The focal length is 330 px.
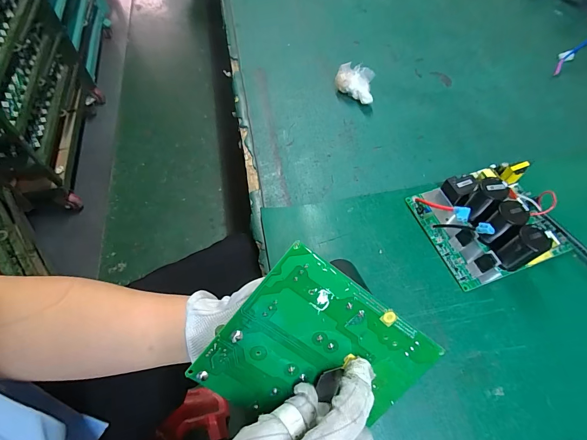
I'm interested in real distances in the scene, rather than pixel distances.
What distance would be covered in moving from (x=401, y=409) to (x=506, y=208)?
0.705 feet

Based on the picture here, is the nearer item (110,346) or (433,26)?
(110,346)

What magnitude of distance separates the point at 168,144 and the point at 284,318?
1.376 metres

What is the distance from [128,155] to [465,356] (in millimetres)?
1449

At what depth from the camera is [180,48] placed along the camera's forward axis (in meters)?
1.793

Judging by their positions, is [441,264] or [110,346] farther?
[441,264]

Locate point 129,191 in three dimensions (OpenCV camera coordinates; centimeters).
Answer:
(-65.0, -11.5, 129.7)

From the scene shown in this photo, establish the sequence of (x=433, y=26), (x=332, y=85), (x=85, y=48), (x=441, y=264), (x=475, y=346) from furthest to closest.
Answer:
(x=85, y=48) → (x=433, y=26) → (x=332, y=85) → (x=441, y=264) → (x=475, y=346)

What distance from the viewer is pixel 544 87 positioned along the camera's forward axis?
51.5 centimetres

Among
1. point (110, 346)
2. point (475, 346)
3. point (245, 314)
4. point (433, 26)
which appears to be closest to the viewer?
point (245, 314)

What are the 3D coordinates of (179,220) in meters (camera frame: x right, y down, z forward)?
(-0.439, 0.003, 1.258)

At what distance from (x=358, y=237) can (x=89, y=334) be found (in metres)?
0.270

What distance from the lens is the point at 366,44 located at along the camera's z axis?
57.0cm

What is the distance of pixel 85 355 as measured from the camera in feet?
0.890

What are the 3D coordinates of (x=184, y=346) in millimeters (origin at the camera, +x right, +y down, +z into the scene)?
(-90, 104, 269)

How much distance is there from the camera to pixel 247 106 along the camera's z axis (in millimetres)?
483

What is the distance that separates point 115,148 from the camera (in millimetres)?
1436

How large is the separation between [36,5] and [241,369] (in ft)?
5.048

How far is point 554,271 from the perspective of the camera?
34.6 centimetres

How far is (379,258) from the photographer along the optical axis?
35.5 cm

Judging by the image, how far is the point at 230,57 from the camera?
0.553 m

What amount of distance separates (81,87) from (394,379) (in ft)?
5.570

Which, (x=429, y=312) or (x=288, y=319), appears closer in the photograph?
(x=288, y=319)
